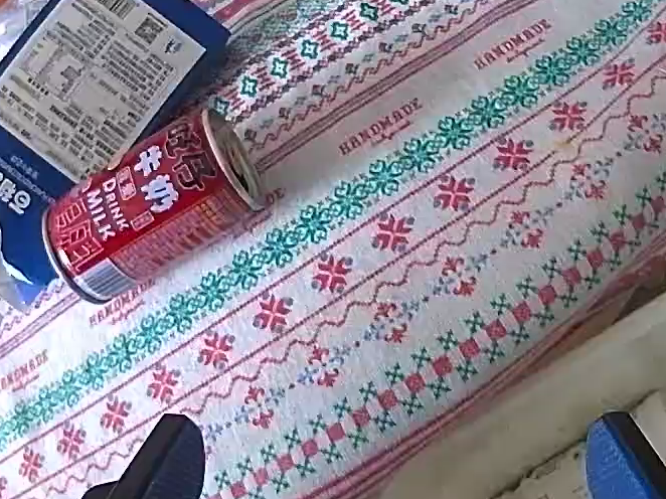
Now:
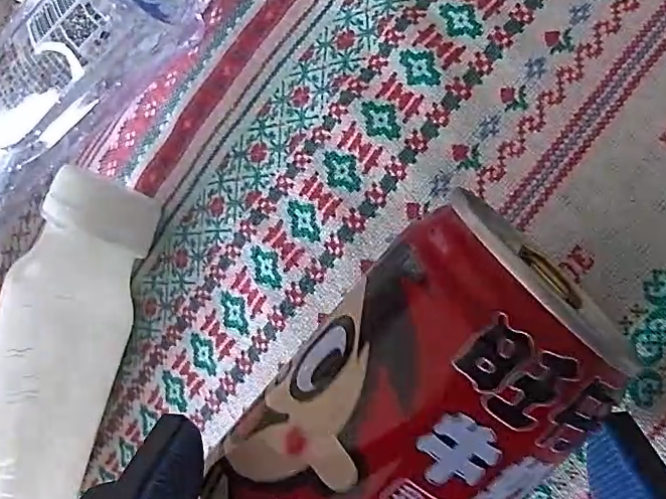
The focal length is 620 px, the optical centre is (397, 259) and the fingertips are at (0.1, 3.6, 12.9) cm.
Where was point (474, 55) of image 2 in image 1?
[276, 87]
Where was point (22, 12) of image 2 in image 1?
out of view
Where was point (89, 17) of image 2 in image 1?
[90, 1]
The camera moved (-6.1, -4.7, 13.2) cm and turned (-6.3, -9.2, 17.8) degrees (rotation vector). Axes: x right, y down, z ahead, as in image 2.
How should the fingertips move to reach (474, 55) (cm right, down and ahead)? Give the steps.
Same point in image 1: (276, 87)
Lens distortion: too large to triangulate
Depth ~ 15.6 cm
Right of the camera ~ 2.0 cm
Down from the camera ~ -5.4 cm
Offset = (right, down, depth) - fingertips = (2.0, -5.4, 15.6) - (0.1, 3.6, 12.9) = (1.9, -9.0, 2.7) cm
If I closed now, would that point be between the fingertips? no
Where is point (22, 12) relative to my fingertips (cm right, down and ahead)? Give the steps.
Same point in image 1: out of view, so can't triangulate
Depth ~ 18.0 cm
Right of the camera ~ -13.5 cm
Down from the camera ~ -8.9 cm
Offset = (right, down, depth) - fingertips = (-13.5, -8.9, 18.0) - (0.1, 3.6, 12.9) = (-13.6, -12.5, 5.1) cm
If I closed now, would that point be between the fingertips? no
